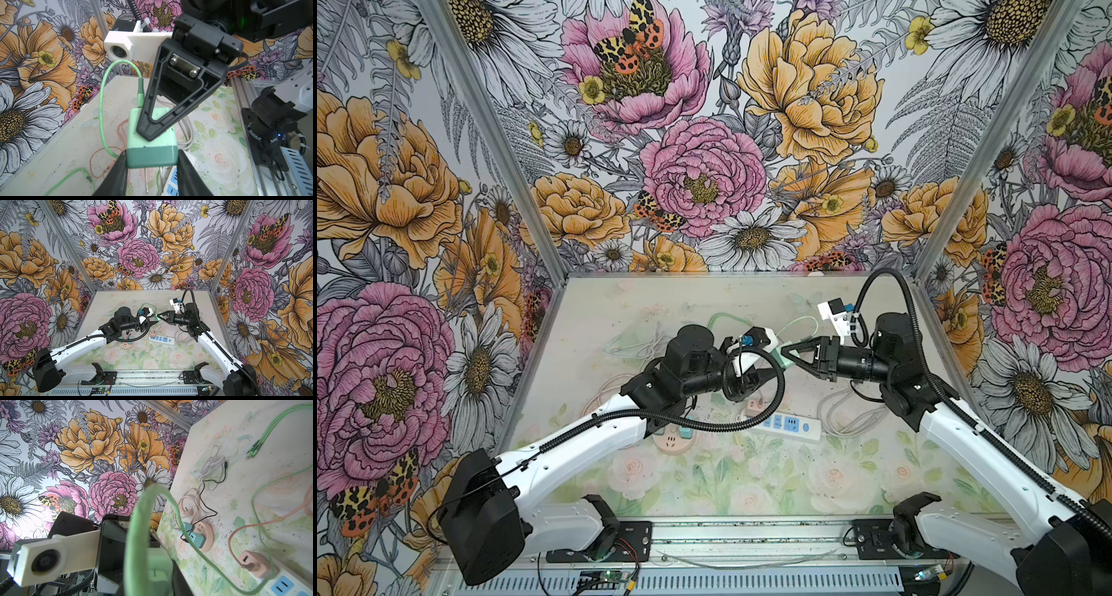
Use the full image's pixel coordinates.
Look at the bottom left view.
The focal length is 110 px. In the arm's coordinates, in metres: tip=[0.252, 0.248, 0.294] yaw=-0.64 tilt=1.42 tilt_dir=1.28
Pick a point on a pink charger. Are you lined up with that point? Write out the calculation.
Pink charger: pixel (252, 561)
Where the gripper would land if lowered vertically: (303, 585)
Error right in the image ≈ -0.020 m
Error up in the image ≈ 0.032 m
Image right, in the arm's axes = (cos(yaw), sin(yaw)) = (cos(-0.64), sin(-0.64)) = (0.802, -0.597)
Image up, in the arm's axes = (-sin(yaw), cos(yaw)) = (0.597, 0.802)
Move = error right × image right + error up × image up = -0.020 × (0.802, -0.597) + 0.032 × (0.597, 0.802) = (0.003, 0.038) m
New position = tip + move = (0.252, 0.248) + (0.003, 0.038) = (0.255, 0.286) m
Length of the move = √(0.003² + 0.038²) = 0.038 m
Lined up (within 0.02 m)? 0.038 ≥ 0.02, so no
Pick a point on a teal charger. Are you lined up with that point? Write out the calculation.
Teal charger: pixel (193, 535)
Where the gripper would land if lowered vertically: (303, 585)
Error right in the image ≈ -0.143 m
Error up in the image ≈ 0.134 m
Image right, in the arm's axes = (cos(yaw), sin(yaw)) = (cos(-0.64), sin(-0.64)) = (0.802, -0.597)
Image up, in the arm's axes = (-sin(yaw), cos(yaw)) = (0.597, 0.802)
Move = error right × image right + error up × image up = -0.143 × (0.802, -0.597) + 0.134 × (0.597, 0.802) = (-0.035, 0.193) m
New position = tip + move = (0.252, 0.248) + (-0.035, 0.193) = (0.217, 0.441) m
Length of the move = √((-0.035)² + 0.193²) = 0.196 m
Lined up (within 0.02 m)? 0.196 ≥ 0.02, so no
